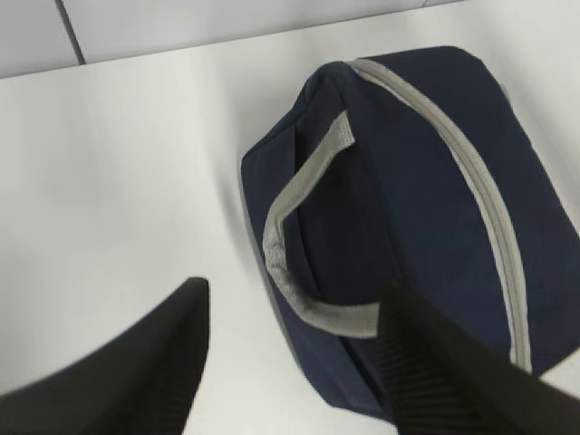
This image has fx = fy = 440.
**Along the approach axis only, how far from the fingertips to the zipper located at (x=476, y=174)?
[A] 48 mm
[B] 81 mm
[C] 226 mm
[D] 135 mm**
[D]

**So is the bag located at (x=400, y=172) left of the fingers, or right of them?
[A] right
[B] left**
[A]

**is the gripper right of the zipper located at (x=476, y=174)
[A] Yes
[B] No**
[B]

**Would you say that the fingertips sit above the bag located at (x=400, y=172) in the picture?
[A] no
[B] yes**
[A]

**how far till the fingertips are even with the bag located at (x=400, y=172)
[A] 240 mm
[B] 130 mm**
[B]

